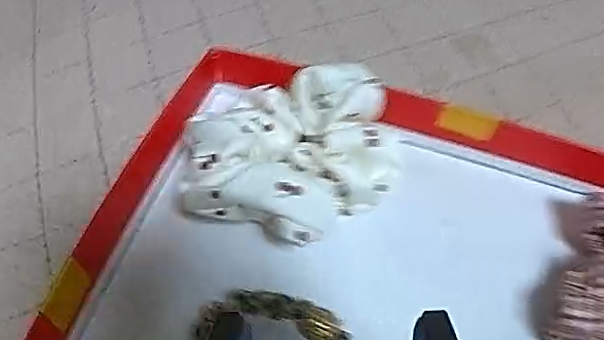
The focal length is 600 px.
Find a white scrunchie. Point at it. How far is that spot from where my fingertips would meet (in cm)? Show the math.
Where the fingertips would meet: pixel (333, 330), depth ≈ 13.1 cm
White scrunchie: pixel (287, 162), depth ≈ 23.2 cm
Ahead = object depth - fingertip depth = 23.2 - 13.1 = 10.1 cm
Right of the fingertips ≈ -1.8 cm
Down from the fingertips ≈ -3.9 cm
Distance = sqrt(ahead^2 + right^2 + down^2) = sqrt(10.1^2 + (-1.8)^2 + (-3.9)^2) = 11.0 cm
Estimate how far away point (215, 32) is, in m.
0.330
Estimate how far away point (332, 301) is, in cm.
23.2
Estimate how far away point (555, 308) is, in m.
0.216
